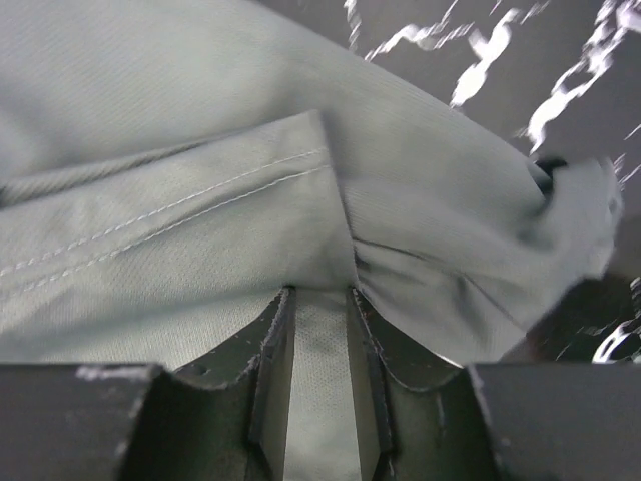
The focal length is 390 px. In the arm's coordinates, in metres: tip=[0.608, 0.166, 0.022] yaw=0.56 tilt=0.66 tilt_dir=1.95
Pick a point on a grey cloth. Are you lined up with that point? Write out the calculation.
Grey cloth: pixel (203, 157)
Going straight down, the gripper lands at: (318, 291)
Error right in the image ≈ -0.039 m
Error up in the image ≈ 0.052 m
Image right, in the arm's axes = (cos(yaw), sin(yaw)) = (cos(0.56), sin(0.56)) = (0.847, 0.531)
Image up, in the arm's axes = (-sin(yaw), cos(yaw)) = (-0.531, 0.847)
Move = error right × image right + error up × image up = -0.039 × (0.847, 0.531) + 0.052 × (-0.531, 0.847) = (-0.061, 0.023) m
Goal = tip + move = (0.608, 0.166) + (-0.061, 0.023) = (0.547, 0.189) m
Distance to move = √((-0.061)² + 0.023²) = 0.065 m
Lined up (within 0.02 m)? 0.065 ≥ 0.02, so no
